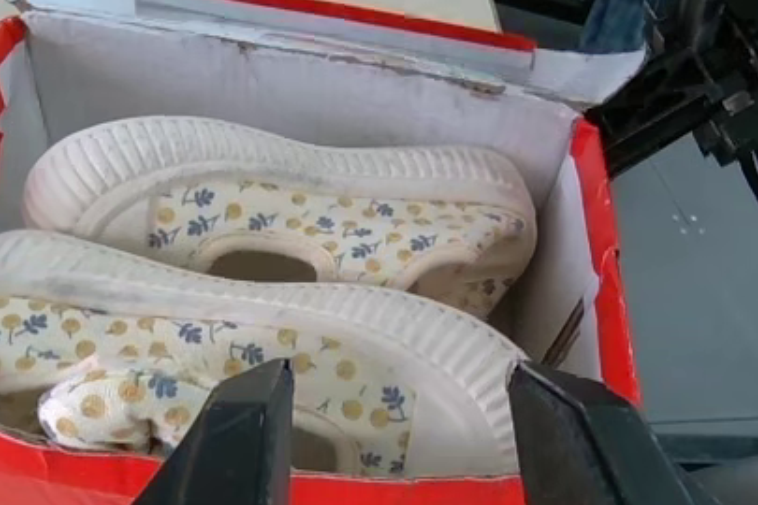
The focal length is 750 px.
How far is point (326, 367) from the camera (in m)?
0.178
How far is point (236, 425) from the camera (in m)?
0.079
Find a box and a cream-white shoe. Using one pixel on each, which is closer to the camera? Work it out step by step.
Box: pixel (102, 47), depth ≈ 24.6 cm
Cream-white shoe: pixel (191, 193), depth ≈ 21.3 cm
Comparison: 21.3 < 24.6
Closer to the camera: cream-white shoe
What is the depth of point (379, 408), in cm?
17.6
